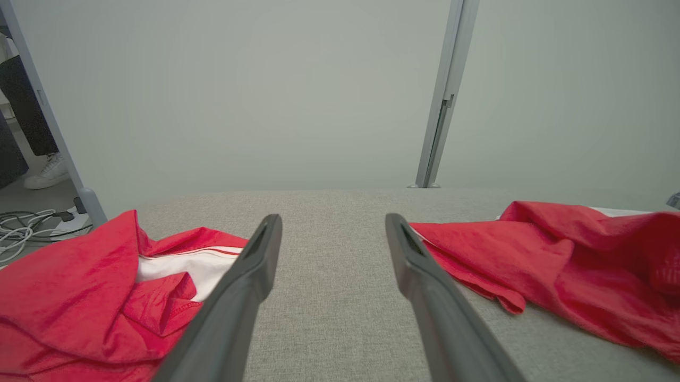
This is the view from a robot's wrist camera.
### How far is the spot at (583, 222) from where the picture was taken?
257 mm

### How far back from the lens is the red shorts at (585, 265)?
259 mm

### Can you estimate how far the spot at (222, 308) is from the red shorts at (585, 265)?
345 mm

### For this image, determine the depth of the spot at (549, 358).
206 mm

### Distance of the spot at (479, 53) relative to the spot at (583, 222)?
568 mm

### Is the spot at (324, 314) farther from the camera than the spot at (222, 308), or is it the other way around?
The spot at (324, 314)

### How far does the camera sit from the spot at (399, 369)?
198 mm

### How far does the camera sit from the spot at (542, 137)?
771 mm

